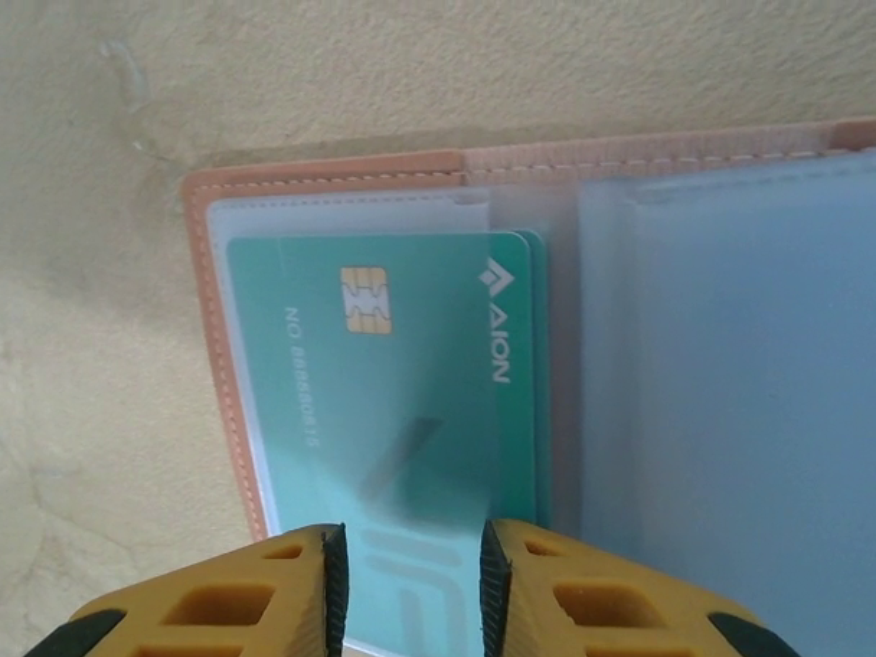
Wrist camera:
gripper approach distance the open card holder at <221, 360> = 4.1 cm.
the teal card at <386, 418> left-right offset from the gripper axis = Left by 0.5 cm.
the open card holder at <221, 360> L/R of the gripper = Left.
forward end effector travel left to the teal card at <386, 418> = 1.3 cm.
